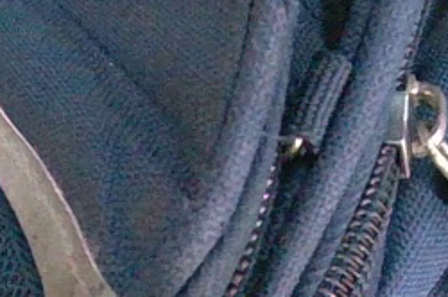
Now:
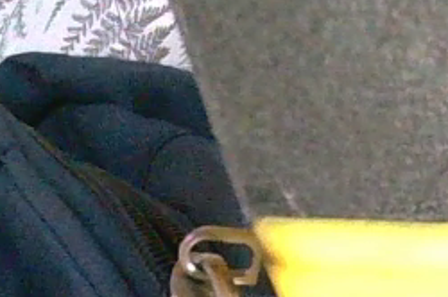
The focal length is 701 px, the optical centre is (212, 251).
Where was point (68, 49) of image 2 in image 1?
out of view
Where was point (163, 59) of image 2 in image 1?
out of view
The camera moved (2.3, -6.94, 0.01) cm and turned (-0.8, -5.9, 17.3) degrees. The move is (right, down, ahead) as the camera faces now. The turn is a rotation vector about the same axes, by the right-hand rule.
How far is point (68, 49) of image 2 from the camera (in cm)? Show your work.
Match in image 1: out of view, so can't triangulate
Depth ≈ 37.4 cm
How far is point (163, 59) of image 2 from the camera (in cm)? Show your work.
Match in image 1: out of view, so can't triangulate
Depth ≈ 32.8 cm
